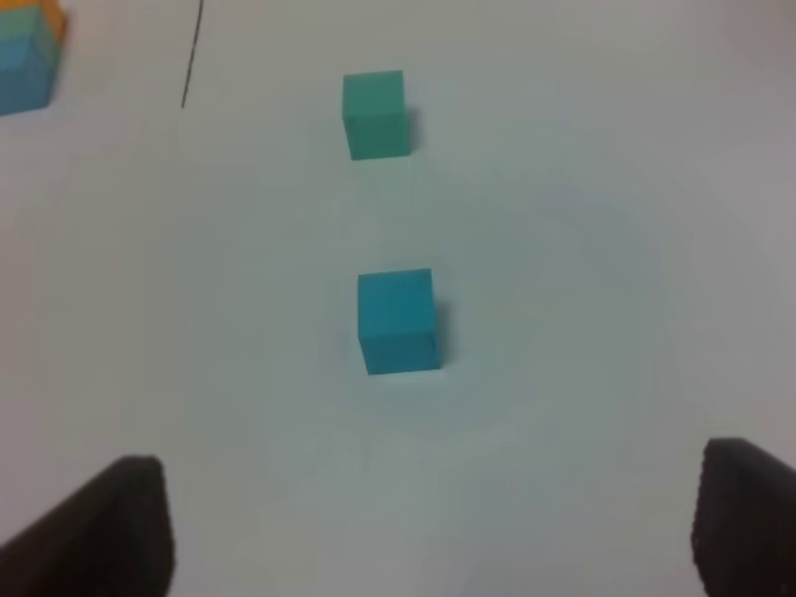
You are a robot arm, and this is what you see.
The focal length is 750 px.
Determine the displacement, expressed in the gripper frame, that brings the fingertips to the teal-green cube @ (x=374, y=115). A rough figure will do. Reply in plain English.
I'd say 0.02 m to the left, 0.00 m up and 0.39 m forward.
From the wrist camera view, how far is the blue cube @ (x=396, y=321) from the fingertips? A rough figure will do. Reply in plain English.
0.26 m, roughly.
